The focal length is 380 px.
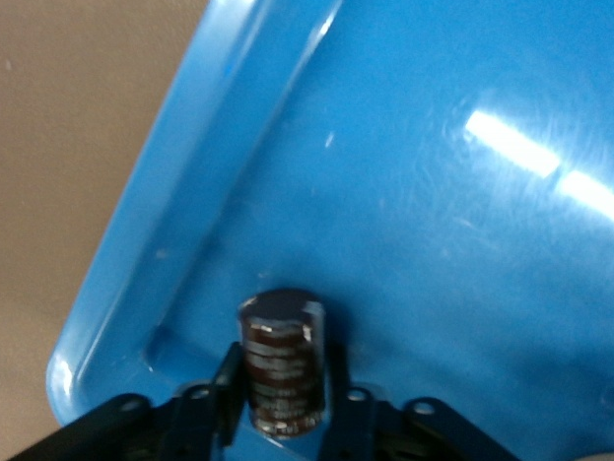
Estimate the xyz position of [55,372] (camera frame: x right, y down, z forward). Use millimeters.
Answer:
(-90, 51, 135)

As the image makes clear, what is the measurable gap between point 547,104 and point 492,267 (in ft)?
0.185

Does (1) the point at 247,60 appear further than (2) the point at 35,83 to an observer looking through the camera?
No

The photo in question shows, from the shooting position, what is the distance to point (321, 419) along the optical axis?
0.462 feet

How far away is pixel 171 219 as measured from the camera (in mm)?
119

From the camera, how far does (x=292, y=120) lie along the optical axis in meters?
0.128

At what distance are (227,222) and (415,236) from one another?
6.8 cm

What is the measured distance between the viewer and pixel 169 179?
0.359ft

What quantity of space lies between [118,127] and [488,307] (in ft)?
0.496

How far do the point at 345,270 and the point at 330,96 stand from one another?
6.2cm

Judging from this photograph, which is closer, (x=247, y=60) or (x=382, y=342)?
(x=247, y=60)

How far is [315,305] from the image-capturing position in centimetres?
13.7

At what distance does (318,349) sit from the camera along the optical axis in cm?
13.4

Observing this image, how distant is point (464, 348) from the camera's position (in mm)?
147

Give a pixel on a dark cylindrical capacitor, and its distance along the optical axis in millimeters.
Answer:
[281,362], 127 millimeters

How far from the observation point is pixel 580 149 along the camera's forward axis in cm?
12.1

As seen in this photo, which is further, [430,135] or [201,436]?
[430,135]

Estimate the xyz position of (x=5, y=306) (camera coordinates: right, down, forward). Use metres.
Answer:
(-0.134, 0.034, 0.169)
